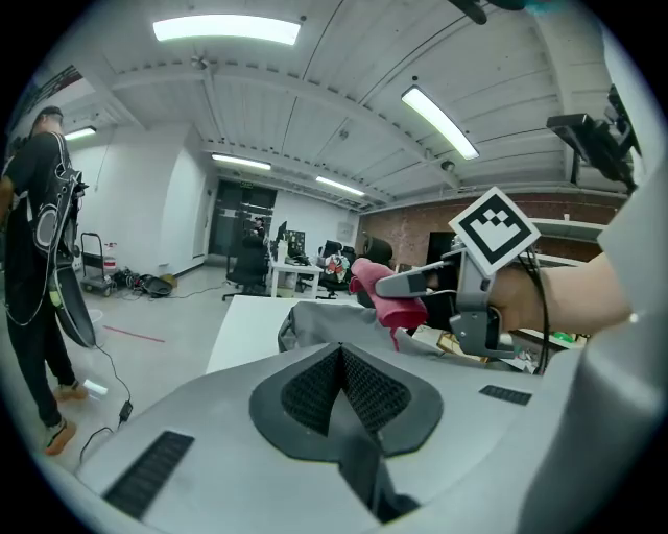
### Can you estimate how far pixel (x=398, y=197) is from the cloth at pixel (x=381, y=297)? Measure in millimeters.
About 4777 millimeters.

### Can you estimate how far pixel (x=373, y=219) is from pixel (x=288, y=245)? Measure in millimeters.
About 3870 millimeters.

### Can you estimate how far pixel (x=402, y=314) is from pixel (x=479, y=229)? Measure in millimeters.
About 128 millimeters.

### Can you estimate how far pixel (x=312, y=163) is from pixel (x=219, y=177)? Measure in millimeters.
About 3028 millimeters.

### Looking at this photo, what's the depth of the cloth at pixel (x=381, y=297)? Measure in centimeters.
About 21.1 centimeters.

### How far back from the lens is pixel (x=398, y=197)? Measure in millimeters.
About 4194 millimeters.

